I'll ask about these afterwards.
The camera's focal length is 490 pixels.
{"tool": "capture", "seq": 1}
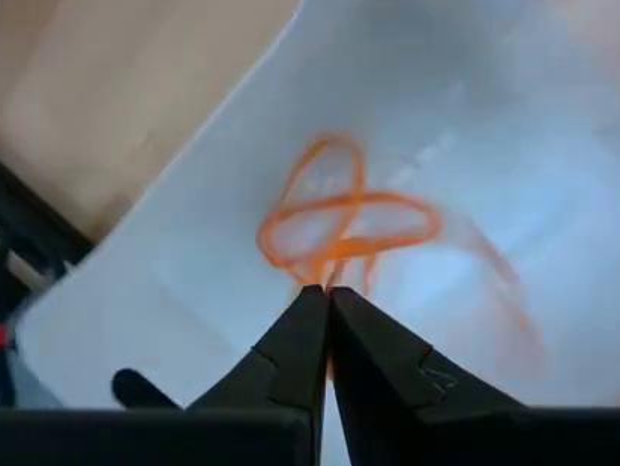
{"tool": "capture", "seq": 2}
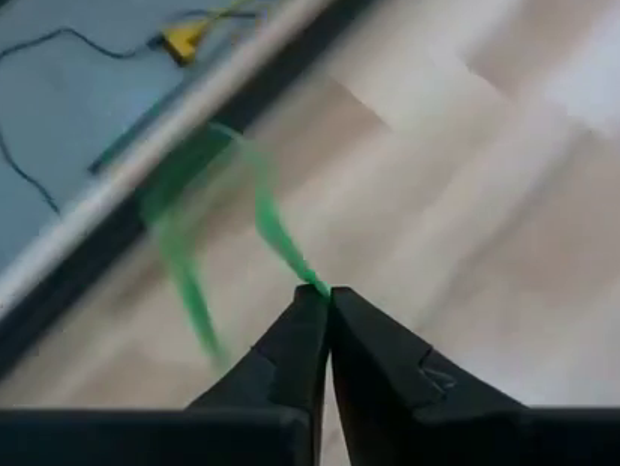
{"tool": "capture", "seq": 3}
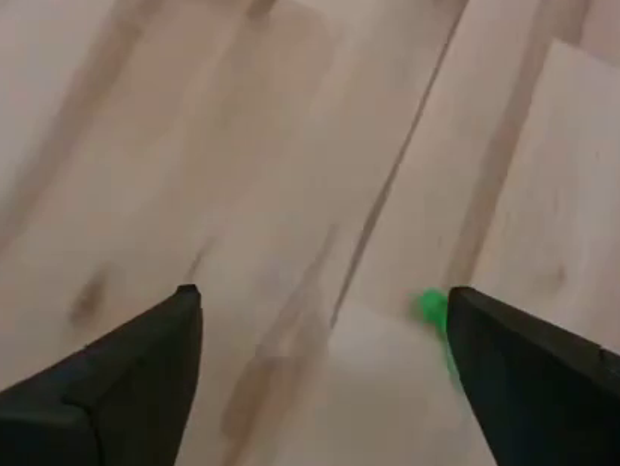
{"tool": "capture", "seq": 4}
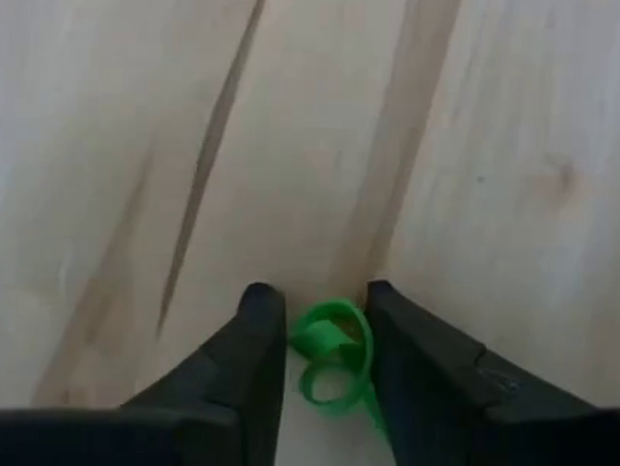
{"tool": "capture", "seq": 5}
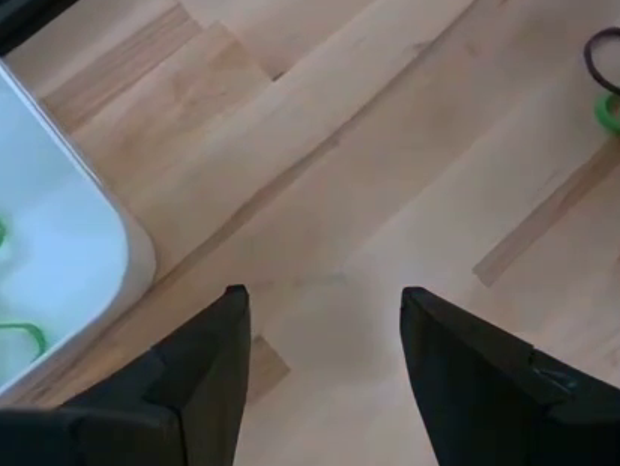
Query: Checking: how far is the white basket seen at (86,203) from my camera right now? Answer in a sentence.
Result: The distance from the camera to the white basket seen at (86,203) is 0.222 metres.
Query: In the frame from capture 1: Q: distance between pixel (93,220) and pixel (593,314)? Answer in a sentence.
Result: Between pixel (93,220) and pixel (593,314), the distance is 0.242 metres.
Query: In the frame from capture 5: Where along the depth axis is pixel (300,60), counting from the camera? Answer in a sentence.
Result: Looking through the camera, pixel (300,60) is about 0.241 metres away.
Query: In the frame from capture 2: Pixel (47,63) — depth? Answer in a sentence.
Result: Measured from the camera, pixel (47,63) is 1.244 metres away.
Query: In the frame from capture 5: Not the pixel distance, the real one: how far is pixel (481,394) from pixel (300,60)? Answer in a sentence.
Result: A straight line from pixel (481,394) to pixel (300,60) would be 0.203 metres long.
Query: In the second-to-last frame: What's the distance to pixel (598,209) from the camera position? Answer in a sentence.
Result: The distance from the camera to pixel (598,209) is 0.110 metres.
